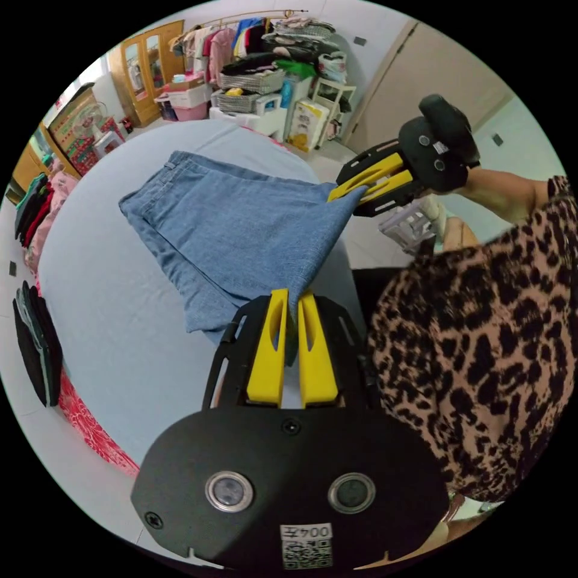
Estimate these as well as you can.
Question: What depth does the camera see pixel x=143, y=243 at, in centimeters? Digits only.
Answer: 29.1

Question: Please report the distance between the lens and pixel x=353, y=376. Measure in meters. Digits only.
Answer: 0.068

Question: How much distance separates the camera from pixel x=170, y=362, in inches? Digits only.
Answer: 10.9

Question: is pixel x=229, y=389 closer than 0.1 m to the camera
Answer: Yes

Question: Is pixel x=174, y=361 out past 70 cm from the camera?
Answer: No

